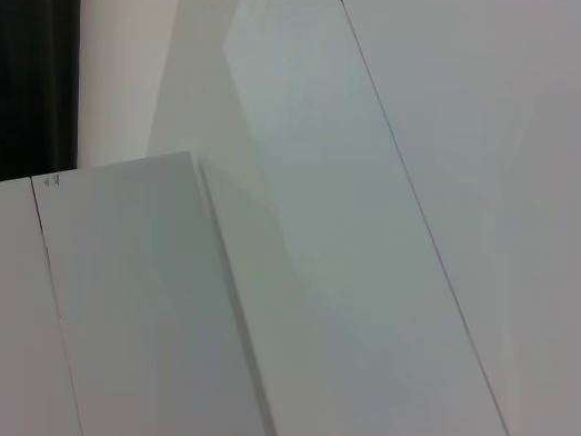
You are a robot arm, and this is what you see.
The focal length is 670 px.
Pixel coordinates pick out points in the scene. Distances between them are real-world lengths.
How far is the spot at pixel (23, 420) away from the spot at pixel (483, 60)? Answer: 3.4 feet
Report the depth value at the spot at pixel (23, 420). Answer: 4.0 feet
Need depth of the spot at pixel (483, 60) from the camera. Answer: 1.9 feet
Depth estimate for the spot at pixel (121, 368), please. Answer: 4.2 feet
The spot at pixel (93, 247) and the spot at pixel (243, 409): distance? Answer: 1.4 feet
closer to camera: the spot at pixel (87, 128) or the spot at pixel (93, 247)? Answer: the spot at pixel (93, 247)
